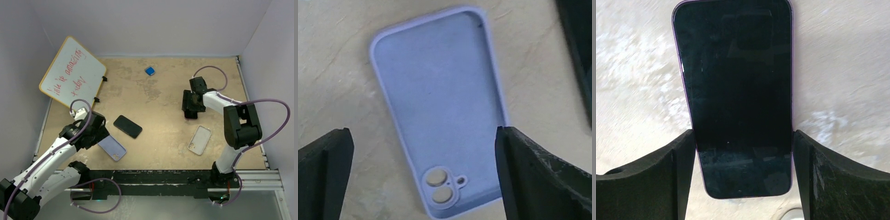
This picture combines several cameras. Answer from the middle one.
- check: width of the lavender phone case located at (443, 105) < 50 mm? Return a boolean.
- false
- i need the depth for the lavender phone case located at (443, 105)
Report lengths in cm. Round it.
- 23 cm
